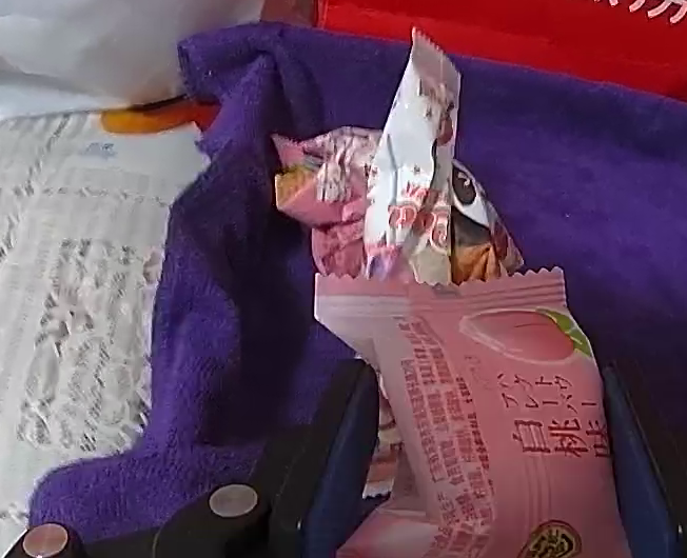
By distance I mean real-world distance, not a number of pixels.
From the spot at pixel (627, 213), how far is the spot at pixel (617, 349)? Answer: 7.8 cm
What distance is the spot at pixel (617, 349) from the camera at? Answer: 21.9 cm
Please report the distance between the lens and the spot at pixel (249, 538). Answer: 7.8 cm
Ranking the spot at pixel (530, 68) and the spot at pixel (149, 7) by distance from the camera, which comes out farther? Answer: the spot at pixel (530, 68)
